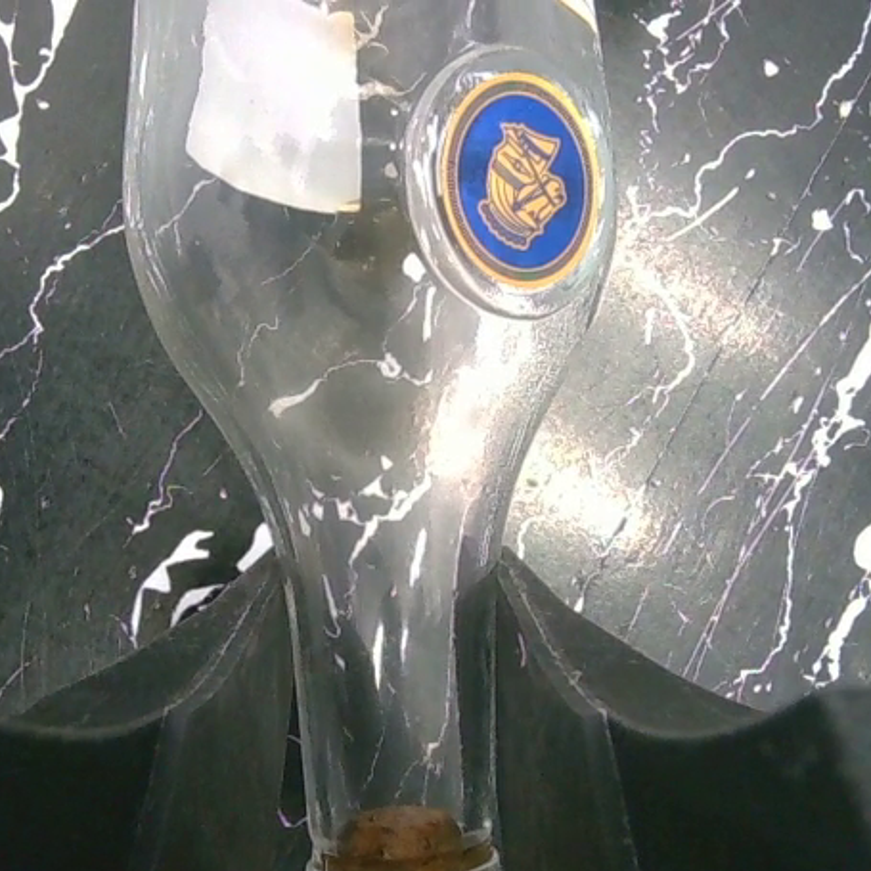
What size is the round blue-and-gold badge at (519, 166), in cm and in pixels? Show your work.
Real size ≈ 3.0 cm
Endpoints: (519, 73), (519, 286)
Size in pixels = 286 − 73 = 213 px
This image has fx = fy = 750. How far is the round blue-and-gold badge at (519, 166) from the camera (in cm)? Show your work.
Depth = focal length × real size ÷ size in pixels = 750 × 3.0 ÷ 213 = 10.6 cm
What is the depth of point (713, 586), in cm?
22.0
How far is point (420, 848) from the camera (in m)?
0.11
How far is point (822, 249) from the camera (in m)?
0.23
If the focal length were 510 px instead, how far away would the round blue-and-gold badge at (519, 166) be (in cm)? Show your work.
Depth = focal length × real size ÷ size in pixels = 510 × 3.0 ÷ 213 = 7.2 cm
